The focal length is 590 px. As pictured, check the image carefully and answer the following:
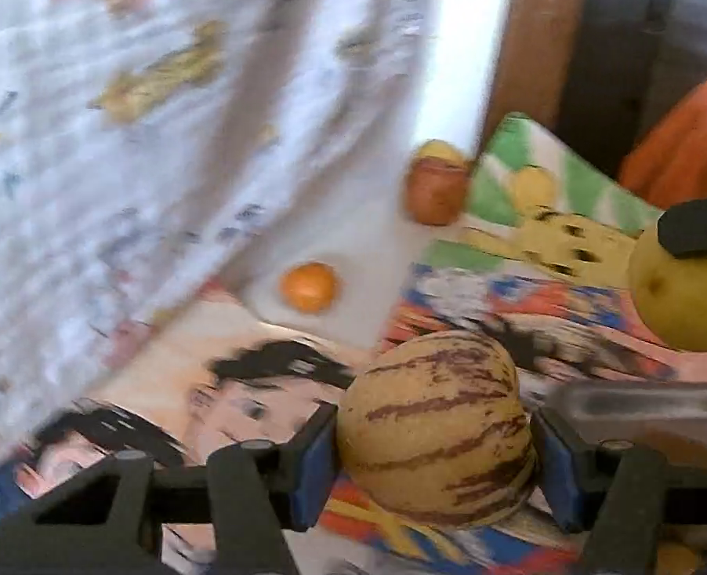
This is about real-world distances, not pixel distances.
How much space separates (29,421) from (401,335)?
0.236 m

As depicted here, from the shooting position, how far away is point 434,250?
491 millimetres

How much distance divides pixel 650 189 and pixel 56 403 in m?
0.789

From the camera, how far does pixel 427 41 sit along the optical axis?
572 millimetres

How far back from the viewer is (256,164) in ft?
1.091

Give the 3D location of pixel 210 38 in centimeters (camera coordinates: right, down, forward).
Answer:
(-6.5, -10.7, 23.1)

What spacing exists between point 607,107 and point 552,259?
0.361 meters

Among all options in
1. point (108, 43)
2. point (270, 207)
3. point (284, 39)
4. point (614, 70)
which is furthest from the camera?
point (614, 70)

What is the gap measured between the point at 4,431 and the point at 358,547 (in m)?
0.156

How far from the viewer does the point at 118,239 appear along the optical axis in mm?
232

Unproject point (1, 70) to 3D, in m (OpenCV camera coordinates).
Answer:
(-0.113, -0.066, 0.149)

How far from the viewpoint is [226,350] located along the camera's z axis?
13.30 inches

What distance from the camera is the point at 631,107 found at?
2.356 ft

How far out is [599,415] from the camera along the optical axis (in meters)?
0.319

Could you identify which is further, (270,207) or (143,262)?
(270,207)

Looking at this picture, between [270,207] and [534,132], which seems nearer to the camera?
[270,207]

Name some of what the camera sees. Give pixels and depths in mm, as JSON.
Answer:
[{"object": "tray", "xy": [659, 409], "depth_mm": 324}]

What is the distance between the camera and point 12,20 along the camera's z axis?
14.5 cm
